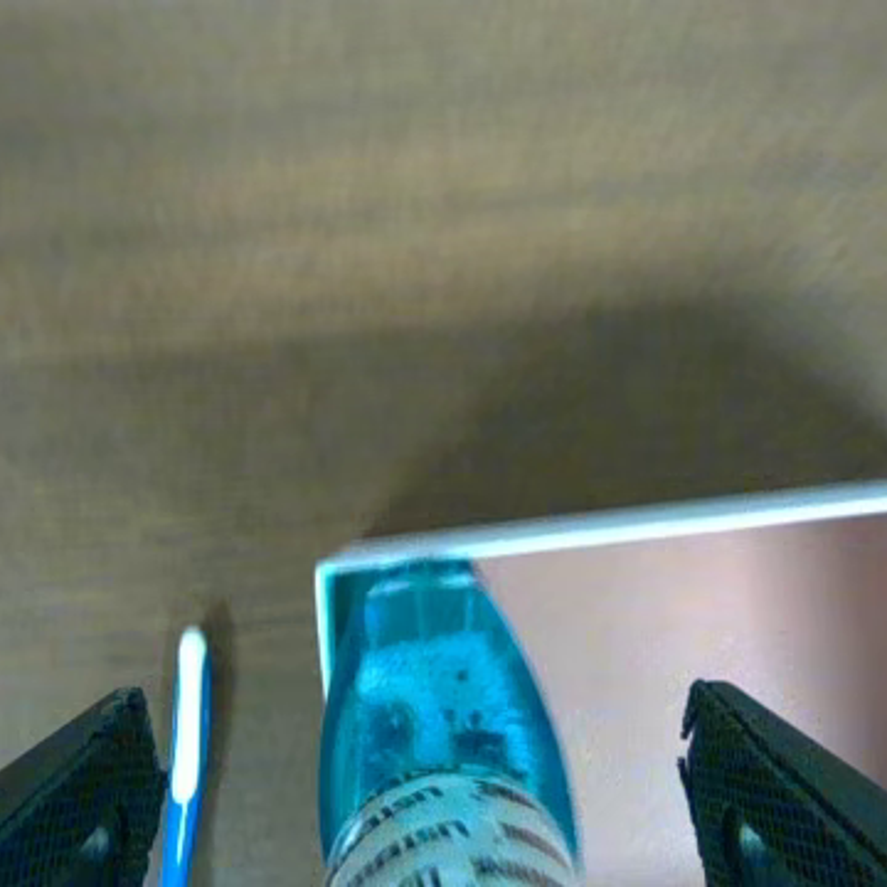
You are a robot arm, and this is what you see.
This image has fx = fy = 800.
Operator: Does the blue-and-white toothbrush near (188,742) appear on the left or right relative to the tool tip?
A) left
B) right
Robot: A) left
Operator: In the end effector's frame, what's the up/down move from the current aim to the blue-and-white toothbrush near (188,742)?
A) 11 cm up
B) 11 cm down
Robot: B) 11 cm down
Operator: How far does the hand have to reach forward to get level with the blue-and-white toothbrush near (188,742)?
A) 2 cm
B) 22 cm
C) 5 cm
D) 11 cm
Robot: D) 11 cm
